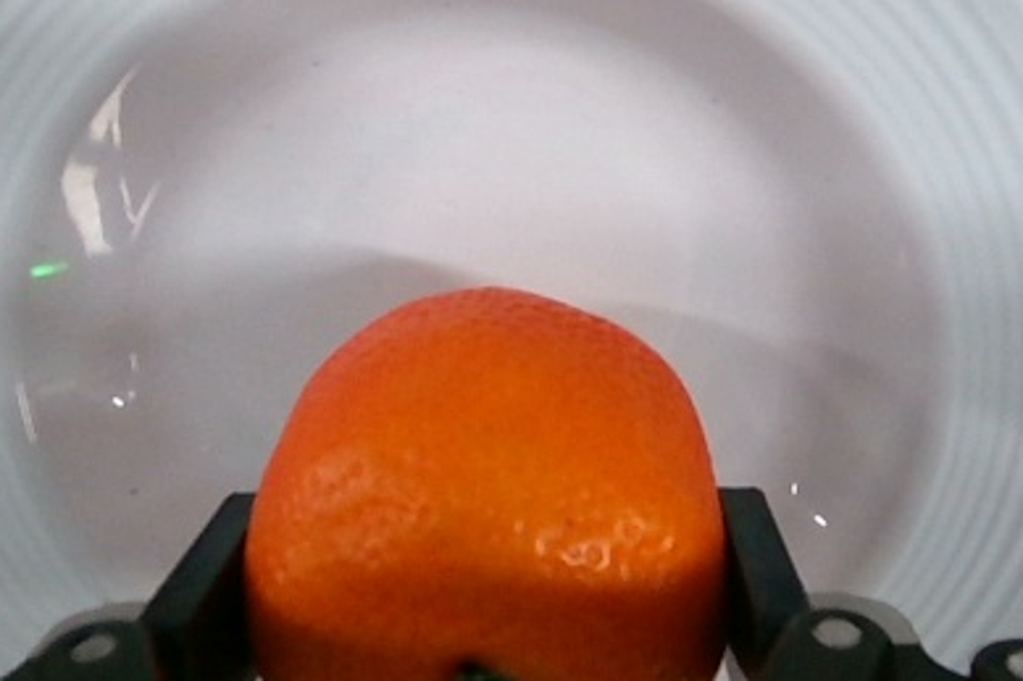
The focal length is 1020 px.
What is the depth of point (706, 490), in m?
0.14
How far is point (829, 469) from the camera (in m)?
0.19
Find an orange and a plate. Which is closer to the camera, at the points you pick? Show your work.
Orange: pixel (487, 537), depth ≈ 12.0 cm
Plate: pixel (372, 9), depth ≈ 17.1 cm
Comparison: 12.0 < 17.1
Answer: orange
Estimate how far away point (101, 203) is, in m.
0.18
